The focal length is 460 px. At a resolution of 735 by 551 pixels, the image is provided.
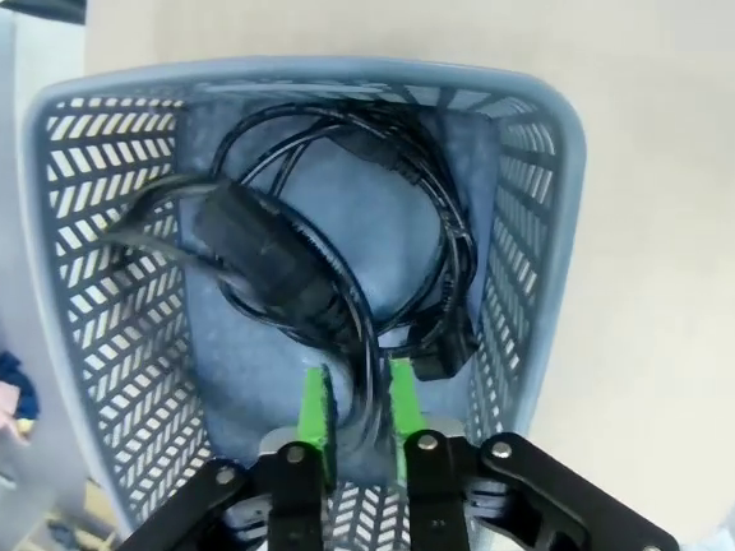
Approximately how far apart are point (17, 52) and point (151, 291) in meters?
1.67

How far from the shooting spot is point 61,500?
80.22 inches

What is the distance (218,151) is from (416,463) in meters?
0.23

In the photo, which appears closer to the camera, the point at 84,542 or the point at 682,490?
the point at 682,490

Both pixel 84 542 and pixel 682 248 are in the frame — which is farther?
pixel 84 542

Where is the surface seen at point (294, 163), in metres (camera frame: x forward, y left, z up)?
(0.270, 0.044, 0.067)

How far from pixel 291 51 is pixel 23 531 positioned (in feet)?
12.60

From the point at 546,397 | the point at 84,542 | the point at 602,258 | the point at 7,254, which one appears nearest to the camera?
the point at 602,258

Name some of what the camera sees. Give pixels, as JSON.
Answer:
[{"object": "chunky black plug", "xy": [268, 263]}, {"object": "thin black coiled cable", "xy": [345, 242]}]

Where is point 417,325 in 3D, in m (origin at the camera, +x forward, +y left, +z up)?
(0.282, -0.031, -0.031)

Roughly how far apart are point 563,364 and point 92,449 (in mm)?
305

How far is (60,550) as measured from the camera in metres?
1.93

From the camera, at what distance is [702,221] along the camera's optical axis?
0.792 feet

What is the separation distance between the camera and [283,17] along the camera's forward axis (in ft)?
0.80

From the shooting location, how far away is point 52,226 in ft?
0.60

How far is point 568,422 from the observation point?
0.31 metres

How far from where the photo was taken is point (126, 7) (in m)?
0.25

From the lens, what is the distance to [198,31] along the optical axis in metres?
0.25
